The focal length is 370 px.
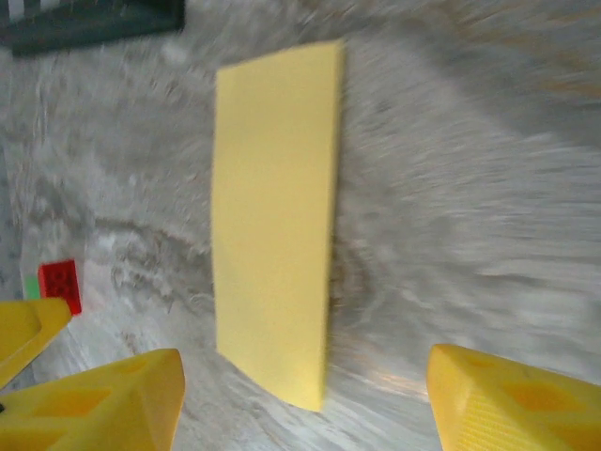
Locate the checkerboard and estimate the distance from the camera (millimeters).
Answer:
[94, 23], 257 millimeters

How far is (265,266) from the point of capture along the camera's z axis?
0.228 metres

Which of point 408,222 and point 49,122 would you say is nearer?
point 408,222

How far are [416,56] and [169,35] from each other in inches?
7.49

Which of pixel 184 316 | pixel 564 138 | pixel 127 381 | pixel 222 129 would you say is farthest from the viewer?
pixel 184 316

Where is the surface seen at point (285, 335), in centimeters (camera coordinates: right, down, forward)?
(-1.0, 6.7, 22.4)

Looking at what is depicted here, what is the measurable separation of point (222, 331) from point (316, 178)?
13.5 cm

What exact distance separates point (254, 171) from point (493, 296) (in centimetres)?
14.6

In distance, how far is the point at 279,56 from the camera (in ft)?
0.670

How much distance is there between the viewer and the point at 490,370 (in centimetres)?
7.4

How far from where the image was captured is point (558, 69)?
12.9cm

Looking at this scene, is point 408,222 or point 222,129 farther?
point 222,129

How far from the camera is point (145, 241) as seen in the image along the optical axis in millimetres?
313

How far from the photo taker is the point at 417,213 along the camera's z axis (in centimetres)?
16.6

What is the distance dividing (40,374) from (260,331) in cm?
49.0

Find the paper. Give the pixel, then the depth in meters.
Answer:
(274,216), 0.219 meters

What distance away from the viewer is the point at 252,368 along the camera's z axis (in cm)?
24.5

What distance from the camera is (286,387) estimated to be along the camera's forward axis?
22.6cm

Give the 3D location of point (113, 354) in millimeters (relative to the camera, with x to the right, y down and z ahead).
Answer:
(-195, 133, 376)
